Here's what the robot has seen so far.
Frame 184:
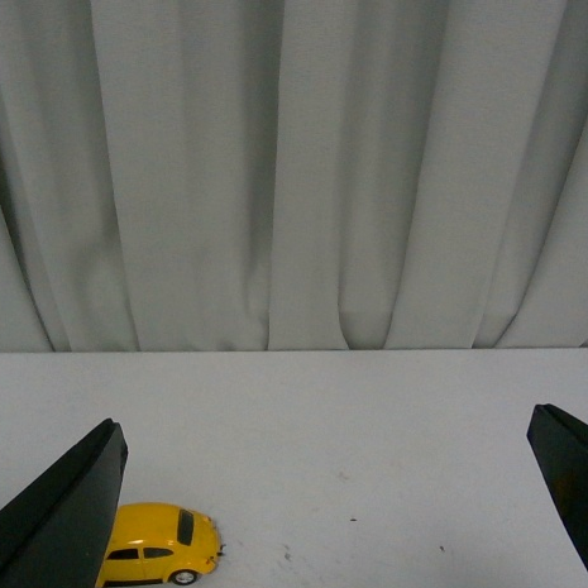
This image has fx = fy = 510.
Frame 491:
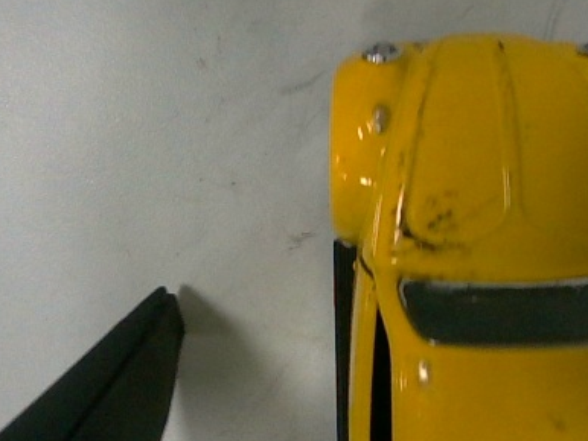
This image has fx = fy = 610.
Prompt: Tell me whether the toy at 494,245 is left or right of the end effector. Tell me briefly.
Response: Right, I think.

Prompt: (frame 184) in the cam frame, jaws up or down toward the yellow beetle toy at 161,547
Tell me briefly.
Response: I'd say down.

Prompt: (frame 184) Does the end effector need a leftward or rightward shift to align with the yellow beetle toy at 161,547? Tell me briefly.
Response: Left, I think.

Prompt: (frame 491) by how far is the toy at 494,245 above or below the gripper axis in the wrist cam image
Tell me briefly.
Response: Roughly 25 millimeters up.

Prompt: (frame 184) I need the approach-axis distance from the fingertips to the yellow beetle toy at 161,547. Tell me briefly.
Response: 127 millimeters.

